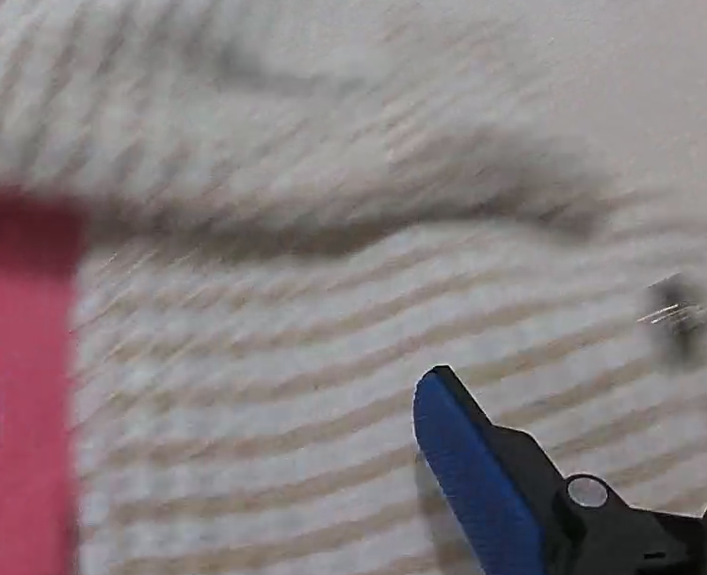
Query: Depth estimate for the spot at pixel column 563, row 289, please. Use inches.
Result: 5.8 in.
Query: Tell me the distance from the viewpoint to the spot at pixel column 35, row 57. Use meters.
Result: 0.149 m.
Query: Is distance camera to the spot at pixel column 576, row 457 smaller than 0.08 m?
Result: No.
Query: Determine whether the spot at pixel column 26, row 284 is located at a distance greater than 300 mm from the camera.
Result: No.
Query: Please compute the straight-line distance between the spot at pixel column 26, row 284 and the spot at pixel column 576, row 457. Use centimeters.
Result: 16.2 cm.
